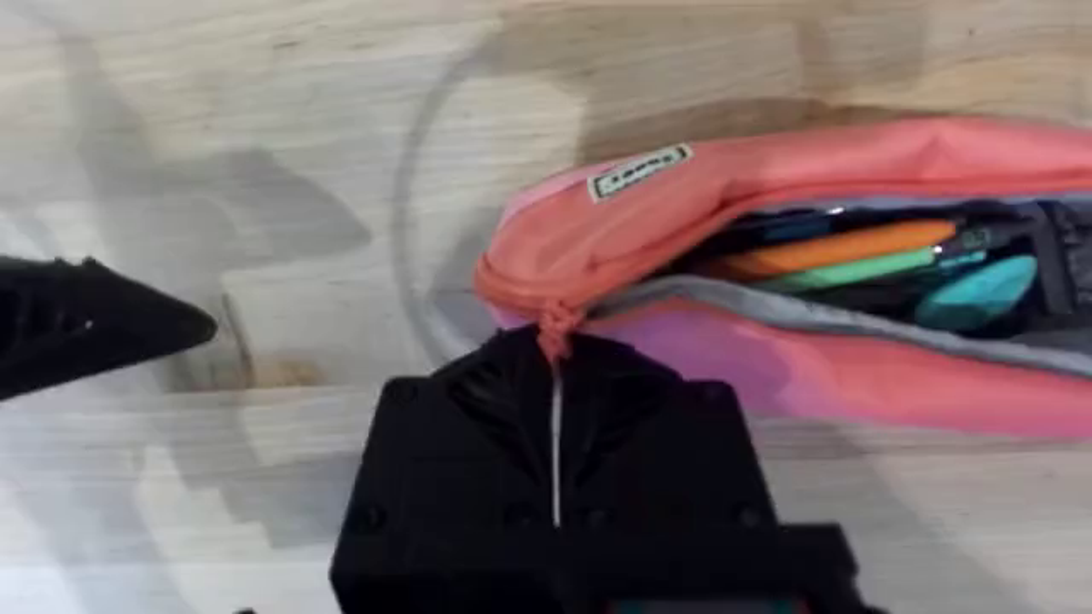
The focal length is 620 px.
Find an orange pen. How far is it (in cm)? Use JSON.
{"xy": [836, 248], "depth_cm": 21.5}
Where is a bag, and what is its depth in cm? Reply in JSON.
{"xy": [683, 205], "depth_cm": 17.4}
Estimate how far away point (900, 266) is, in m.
0.215
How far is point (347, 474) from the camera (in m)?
0.293
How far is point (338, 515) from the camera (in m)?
0.299
